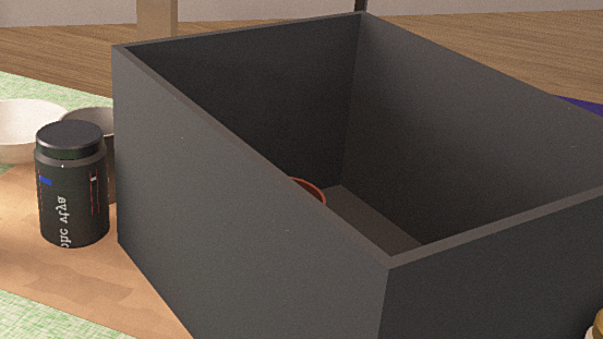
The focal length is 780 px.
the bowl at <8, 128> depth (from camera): 1005 mm
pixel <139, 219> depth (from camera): 753 mm
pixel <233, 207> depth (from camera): 579 mm
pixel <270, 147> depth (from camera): 878 mm
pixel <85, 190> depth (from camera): 772 mm
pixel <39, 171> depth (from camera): 765 mm
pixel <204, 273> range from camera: 649 mm
